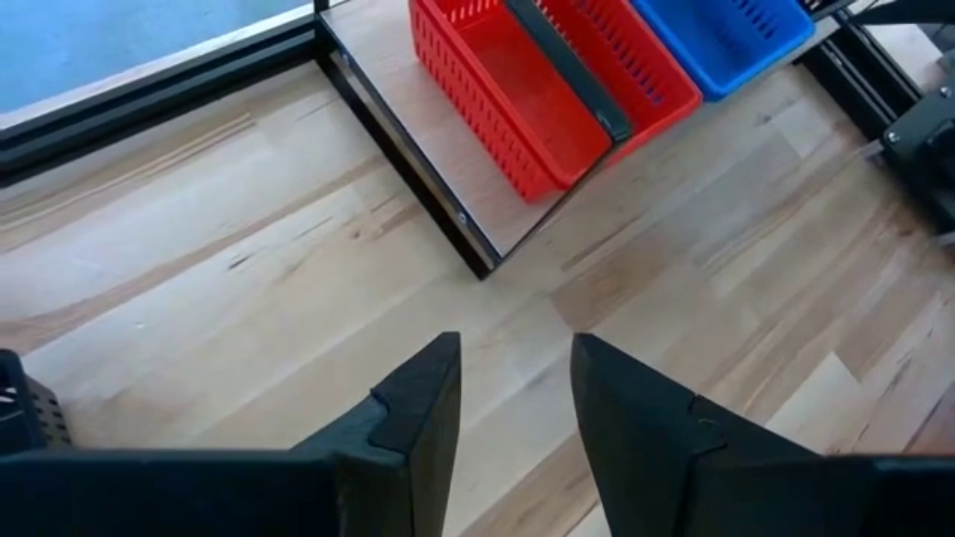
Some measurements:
**Relative to the fingertips, is the black basket at 35,430 or the blue basket at 727,38 nearer? Reply in plain English.**
In the comparison of the black basket at 35,430 and the blue basket at 727,38, the gripper's nearest is the black basket.

